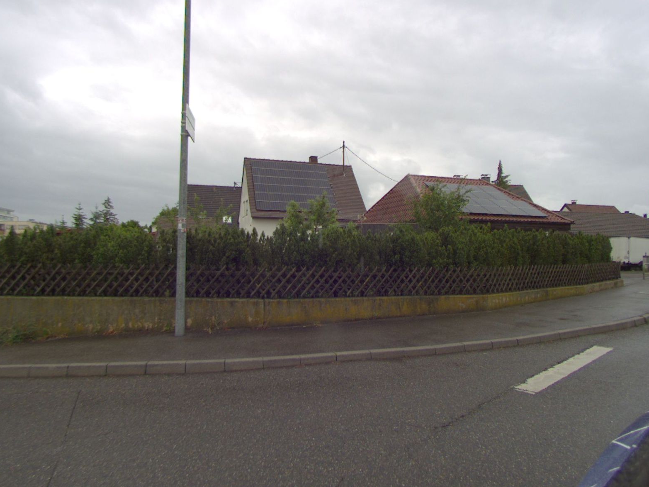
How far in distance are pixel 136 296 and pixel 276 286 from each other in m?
2.57

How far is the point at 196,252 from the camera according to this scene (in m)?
7.78

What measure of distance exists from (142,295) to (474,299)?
22.1 feet

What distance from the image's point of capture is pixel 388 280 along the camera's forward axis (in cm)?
861

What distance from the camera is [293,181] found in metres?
32.5

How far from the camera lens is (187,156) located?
682cm

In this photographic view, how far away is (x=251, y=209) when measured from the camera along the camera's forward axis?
2946cm

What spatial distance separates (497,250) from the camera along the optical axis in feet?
33.0

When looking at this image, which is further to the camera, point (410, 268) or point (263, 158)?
point (263, 158)

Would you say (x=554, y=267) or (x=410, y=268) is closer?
(x=410, y=268)

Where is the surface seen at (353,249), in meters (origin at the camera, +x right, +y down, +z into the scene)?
(0.56, 0.11, 8.36)

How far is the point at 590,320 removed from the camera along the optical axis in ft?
26.0

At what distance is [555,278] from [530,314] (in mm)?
3376

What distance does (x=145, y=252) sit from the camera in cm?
733

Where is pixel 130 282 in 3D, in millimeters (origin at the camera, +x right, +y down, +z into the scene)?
(-3506, 680, 7228)

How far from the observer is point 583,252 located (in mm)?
13529

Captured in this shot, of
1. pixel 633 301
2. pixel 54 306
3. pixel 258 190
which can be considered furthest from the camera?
pixel 258 190

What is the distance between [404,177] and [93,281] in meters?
17.7

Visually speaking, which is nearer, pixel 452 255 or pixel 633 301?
pixel 452 255

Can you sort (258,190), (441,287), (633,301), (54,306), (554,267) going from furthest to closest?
(258,190) > (554,267) > (633,301) > (441,287) > (54,306)

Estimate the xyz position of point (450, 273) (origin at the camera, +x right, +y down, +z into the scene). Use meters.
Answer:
(2.65, 0.60, 8.93)

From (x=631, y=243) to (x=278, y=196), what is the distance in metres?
25.9

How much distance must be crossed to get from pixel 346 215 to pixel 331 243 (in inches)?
937
